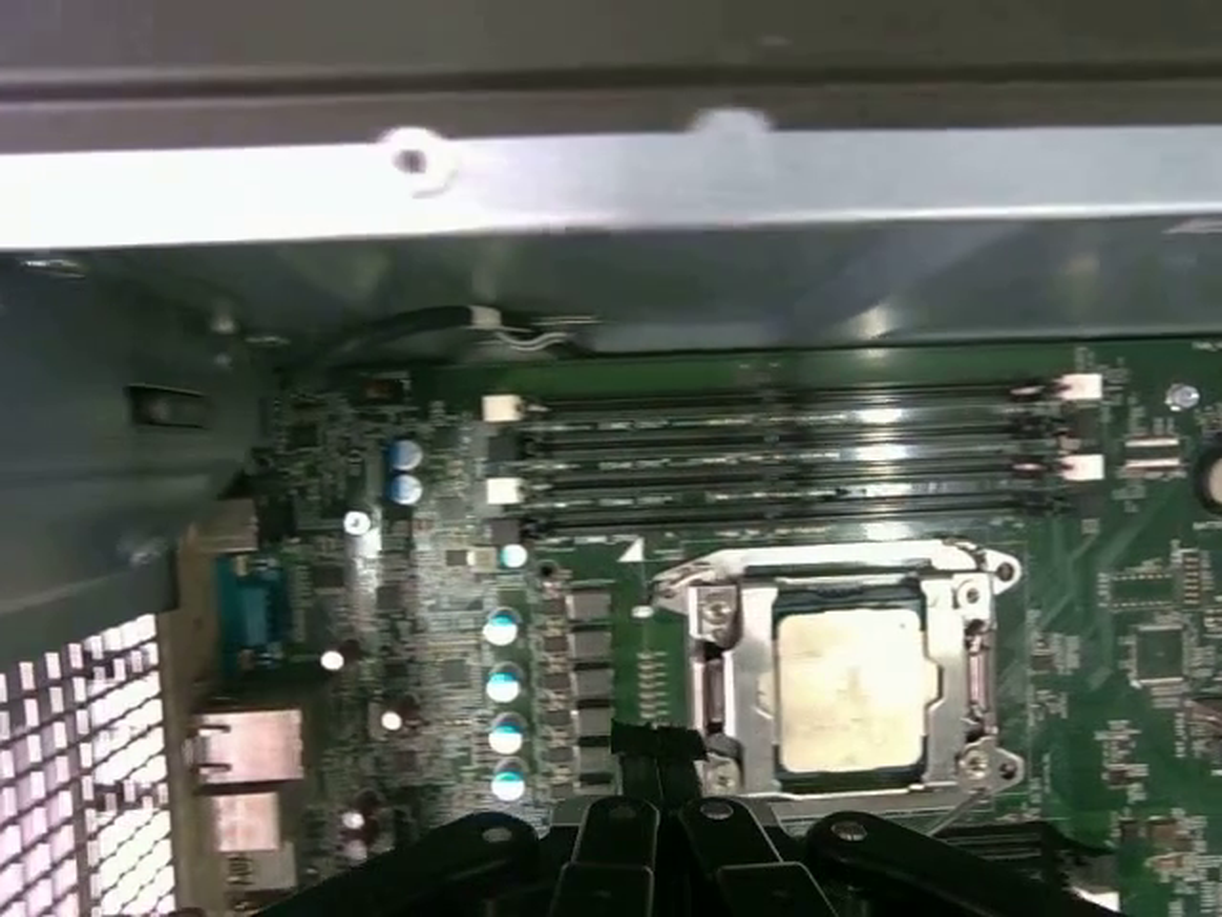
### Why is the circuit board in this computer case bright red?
The circuit board is green, not bright red.

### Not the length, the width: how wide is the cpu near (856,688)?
4.5 centimetres

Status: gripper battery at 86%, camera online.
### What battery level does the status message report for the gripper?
The gripper battery is at 86%.

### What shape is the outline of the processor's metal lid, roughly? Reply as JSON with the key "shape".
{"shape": "rectangle"}

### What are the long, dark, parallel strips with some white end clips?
Memory (RAM) slots

